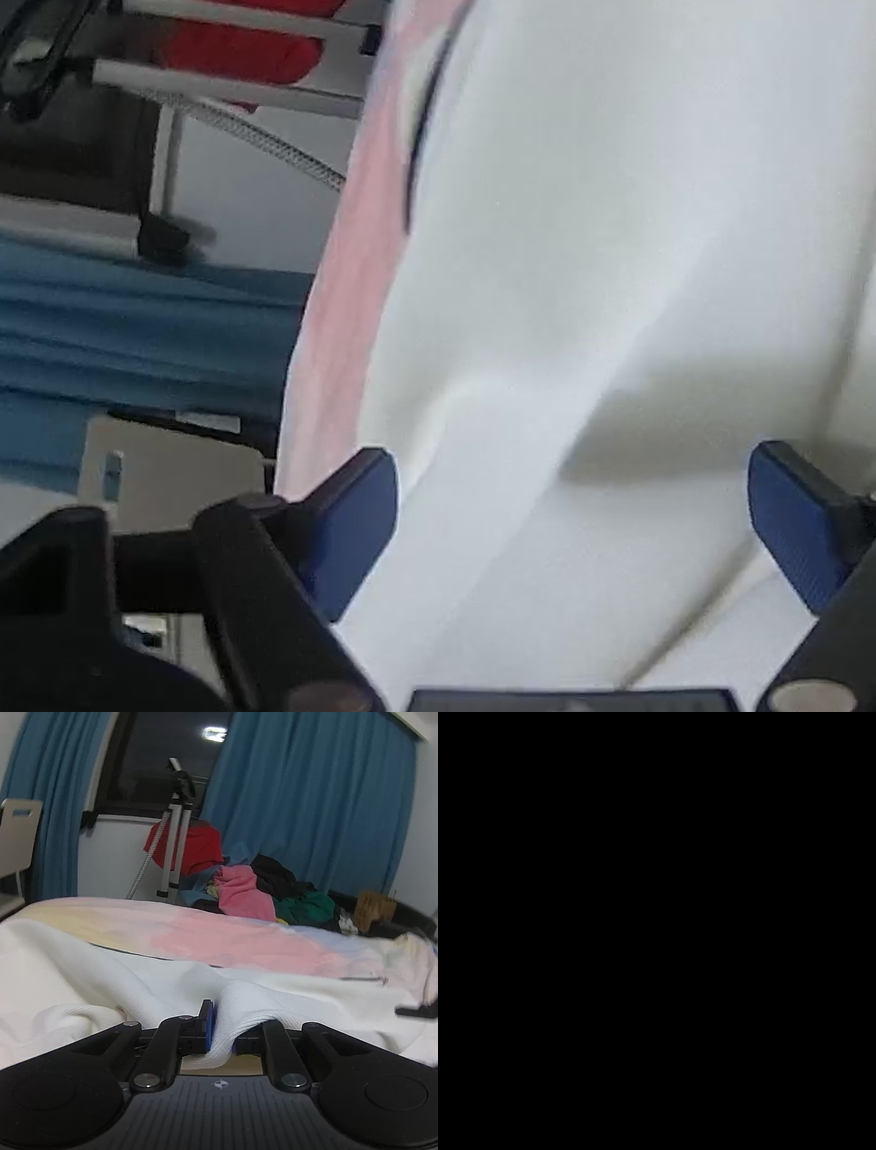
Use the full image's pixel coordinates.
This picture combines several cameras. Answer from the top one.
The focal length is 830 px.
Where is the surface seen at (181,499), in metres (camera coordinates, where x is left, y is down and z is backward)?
(0.539, 0.303, -1.663)

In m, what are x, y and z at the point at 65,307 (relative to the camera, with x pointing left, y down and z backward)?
(0.997, -0.109, -2.057)

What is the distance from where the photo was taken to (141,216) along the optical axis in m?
2.060

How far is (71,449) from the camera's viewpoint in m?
2.416

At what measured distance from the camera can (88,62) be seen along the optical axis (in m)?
1.098

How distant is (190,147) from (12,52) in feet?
2.697

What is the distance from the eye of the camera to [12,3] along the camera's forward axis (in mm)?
1681

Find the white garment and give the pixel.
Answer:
(671, 131)

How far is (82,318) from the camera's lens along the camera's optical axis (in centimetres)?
208.5

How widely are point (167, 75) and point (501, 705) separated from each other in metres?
1.220

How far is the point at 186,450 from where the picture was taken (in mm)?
1766

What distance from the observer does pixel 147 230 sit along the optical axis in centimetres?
202.7

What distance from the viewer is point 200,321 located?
6.973 ft
